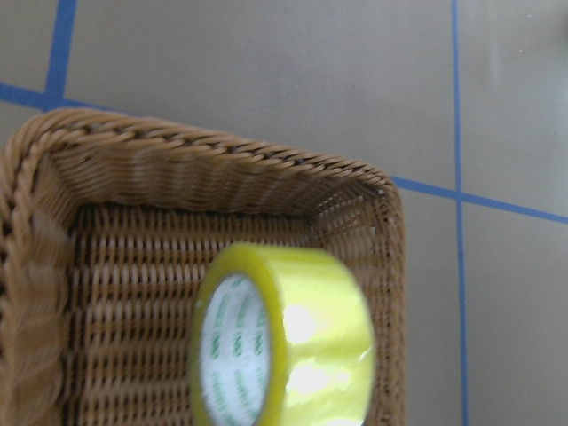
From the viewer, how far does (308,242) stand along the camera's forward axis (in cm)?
31.8

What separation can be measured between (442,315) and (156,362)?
11.75 inches

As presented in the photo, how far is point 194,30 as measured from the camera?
0.301 m

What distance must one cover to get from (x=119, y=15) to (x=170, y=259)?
0.540ft

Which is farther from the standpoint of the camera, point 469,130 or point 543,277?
point 543,277

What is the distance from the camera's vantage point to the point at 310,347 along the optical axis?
17.8 centimetres

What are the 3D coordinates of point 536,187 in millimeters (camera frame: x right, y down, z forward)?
(348, -37, 567)

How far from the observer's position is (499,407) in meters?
0.462

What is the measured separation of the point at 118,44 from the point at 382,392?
0.967 ft

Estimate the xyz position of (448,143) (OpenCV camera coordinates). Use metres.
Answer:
(0.185, -0.080, 0.463)

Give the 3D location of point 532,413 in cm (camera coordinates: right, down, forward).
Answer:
(30.2, 24.2, 49.9)

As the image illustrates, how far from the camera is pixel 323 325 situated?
7.25 inches

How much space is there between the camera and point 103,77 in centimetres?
26.2

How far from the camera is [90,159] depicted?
0.203m

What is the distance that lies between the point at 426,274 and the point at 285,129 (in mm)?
209

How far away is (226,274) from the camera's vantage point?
0.220 meters

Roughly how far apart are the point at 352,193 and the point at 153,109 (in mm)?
149

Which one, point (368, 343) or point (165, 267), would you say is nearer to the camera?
point (368, 343)

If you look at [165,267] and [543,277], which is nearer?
[165,267]

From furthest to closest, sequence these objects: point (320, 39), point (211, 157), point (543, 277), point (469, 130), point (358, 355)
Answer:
point (543, 277), point (469, 130), point (320, 39), point (211, 157), point (358, 355)

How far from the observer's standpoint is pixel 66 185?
0.210 m

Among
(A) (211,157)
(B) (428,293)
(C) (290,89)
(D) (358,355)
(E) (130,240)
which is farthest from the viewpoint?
(B) (428,293)

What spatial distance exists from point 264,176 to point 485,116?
1.246ft
